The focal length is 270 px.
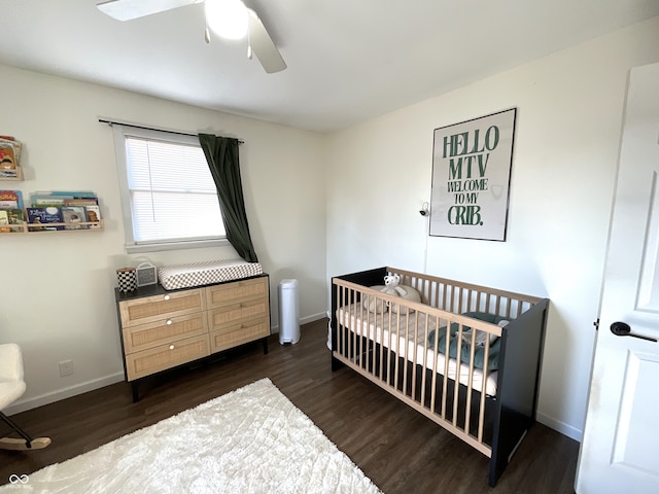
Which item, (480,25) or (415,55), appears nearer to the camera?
(480,25)

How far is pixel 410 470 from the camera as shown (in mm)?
1533

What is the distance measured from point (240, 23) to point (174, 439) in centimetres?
232

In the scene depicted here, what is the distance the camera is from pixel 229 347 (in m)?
2.56

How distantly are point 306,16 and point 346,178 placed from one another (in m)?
2.02

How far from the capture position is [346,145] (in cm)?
330

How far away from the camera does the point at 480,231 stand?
2145 mm

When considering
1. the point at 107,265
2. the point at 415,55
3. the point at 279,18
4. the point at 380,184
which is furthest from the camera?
the point at 380,184

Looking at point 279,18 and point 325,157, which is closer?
point 279,18

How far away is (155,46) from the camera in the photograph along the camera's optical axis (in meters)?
1.60

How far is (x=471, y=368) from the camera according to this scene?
1.51 meters

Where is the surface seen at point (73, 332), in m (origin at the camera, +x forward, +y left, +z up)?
(2.17, 2.05, -0.69)

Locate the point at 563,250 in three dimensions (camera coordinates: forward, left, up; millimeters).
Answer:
(1758, -1518, -23)

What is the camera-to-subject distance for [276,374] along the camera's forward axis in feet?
8.10

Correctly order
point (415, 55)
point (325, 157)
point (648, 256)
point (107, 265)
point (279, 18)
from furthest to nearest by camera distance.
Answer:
1. point (325, 157)
2. point (107, 265)
3. point (415, 55)
4. point (279, 18)
5. point (648, 256)

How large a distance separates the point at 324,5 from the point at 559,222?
1874 mm

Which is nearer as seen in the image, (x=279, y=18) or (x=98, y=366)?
(x=279, y=18)

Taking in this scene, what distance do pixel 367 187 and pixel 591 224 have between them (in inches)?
76.3

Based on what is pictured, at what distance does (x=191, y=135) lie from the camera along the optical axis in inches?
101

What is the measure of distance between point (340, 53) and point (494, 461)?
2482mm

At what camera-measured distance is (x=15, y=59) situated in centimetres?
174

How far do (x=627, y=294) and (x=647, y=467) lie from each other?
2.52 feet

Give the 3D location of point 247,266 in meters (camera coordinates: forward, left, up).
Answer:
(2.67, 0.80, -0.19)
